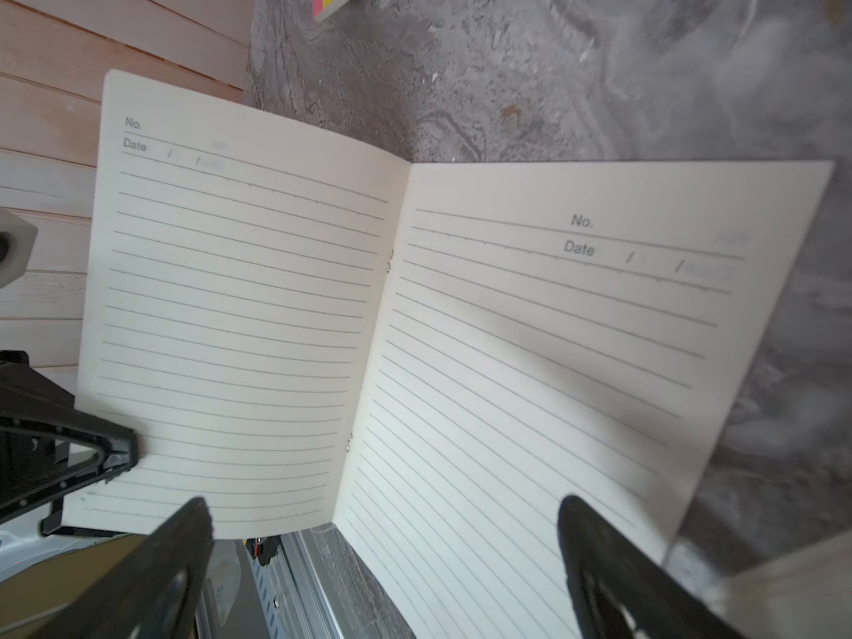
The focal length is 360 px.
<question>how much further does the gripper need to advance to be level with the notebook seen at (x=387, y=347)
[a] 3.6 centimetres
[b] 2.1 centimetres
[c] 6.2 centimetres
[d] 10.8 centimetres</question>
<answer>d</answer>
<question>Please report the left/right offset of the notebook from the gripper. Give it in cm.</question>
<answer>left 0.1 centimetres</answer>
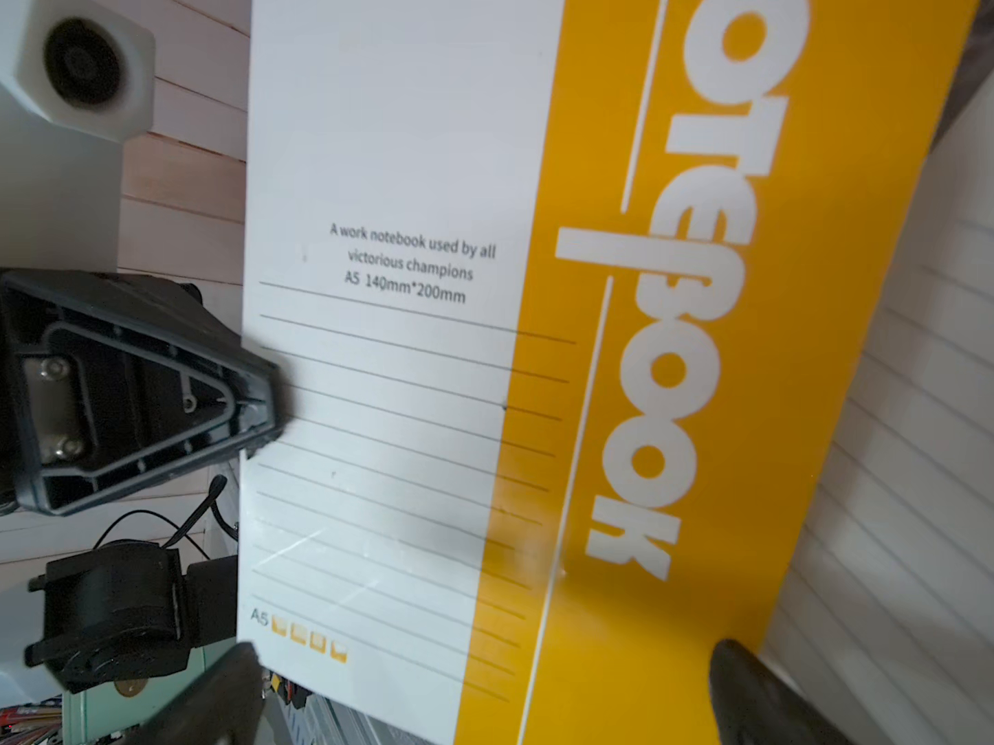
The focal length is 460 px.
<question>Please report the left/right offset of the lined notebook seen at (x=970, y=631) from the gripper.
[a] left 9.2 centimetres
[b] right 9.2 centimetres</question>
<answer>b</answer>
